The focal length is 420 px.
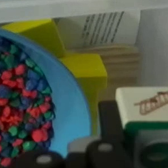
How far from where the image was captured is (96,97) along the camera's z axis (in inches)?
10.80

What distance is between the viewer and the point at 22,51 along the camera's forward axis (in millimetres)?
231

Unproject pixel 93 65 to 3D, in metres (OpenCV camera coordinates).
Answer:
(0.006, -0.012, 0.269)

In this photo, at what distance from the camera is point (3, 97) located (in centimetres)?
23.5

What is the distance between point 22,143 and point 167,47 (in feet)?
0.45

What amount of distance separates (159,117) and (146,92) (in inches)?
0.89

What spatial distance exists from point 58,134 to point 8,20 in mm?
126

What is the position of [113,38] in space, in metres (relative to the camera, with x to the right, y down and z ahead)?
(0.021, -0.032, 0.298)

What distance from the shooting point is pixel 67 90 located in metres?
0.23

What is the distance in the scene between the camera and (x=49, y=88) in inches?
9.85

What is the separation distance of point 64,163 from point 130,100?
0.04 m

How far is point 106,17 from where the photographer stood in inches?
11.14

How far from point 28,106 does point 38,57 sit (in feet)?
0.13

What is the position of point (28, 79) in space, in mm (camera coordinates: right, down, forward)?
(-33, -3, 242)

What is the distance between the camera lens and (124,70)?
0.30 meters

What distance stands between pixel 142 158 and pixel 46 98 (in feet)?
0.39

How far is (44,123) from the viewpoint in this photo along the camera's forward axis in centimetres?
26.4

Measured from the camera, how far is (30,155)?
0.12 meters
